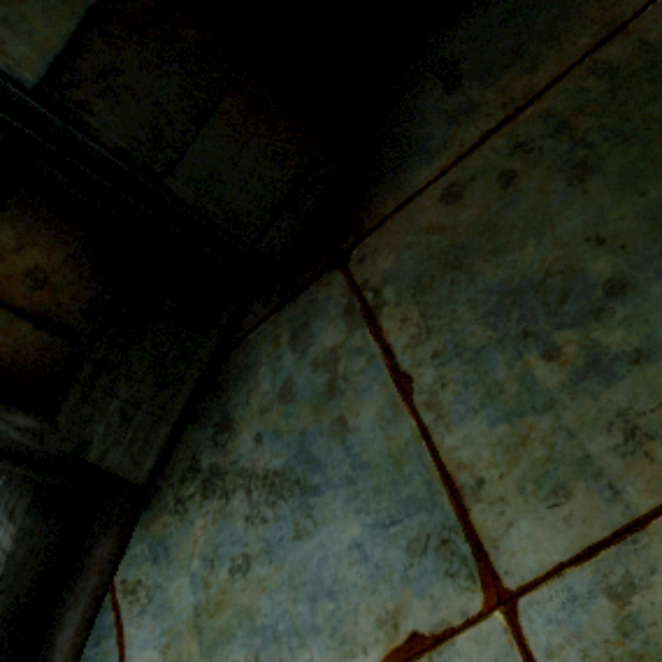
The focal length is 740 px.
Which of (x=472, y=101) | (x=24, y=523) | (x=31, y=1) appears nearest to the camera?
(x=31, y=1)

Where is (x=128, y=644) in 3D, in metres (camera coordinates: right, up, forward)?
(-0.58, -0.91, 2.14)

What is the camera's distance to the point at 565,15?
2.10 metres

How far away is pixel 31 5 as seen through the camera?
5.23ft

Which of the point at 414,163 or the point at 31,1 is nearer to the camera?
the point at 31,1

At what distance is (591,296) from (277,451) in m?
0.95

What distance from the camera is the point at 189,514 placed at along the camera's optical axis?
7.24 feet

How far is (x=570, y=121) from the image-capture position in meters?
1.94

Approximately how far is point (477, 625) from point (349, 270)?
107 cm

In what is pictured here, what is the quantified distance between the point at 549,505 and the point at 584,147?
2.99ft

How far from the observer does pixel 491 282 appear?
189cm

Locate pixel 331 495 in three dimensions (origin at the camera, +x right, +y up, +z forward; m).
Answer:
(0.00, -0.43, 1.92)

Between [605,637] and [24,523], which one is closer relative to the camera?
[605,637]

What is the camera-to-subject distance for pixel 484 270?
191 centimetres

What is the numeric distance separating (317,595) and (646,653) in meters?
0.79

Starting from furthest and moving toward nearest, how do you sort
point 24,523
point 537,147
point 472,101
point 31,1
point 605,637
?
point 24,523
point 472,101
point 537,147
point 31,1
point 605,637

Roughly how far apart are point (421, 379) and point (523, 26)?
1104 millimetres

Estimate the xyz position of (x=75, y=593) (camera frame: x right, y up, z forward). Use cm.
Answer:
(-79, -82, 233)

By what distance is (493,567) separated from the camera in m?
1.58

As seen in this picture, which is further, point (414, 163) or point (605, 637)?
point (414, 163)

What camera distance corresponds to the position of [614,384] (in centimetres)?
158

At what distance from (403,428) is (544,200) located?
68 cm

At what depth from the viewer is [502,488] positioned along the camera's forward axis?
164 centimetres
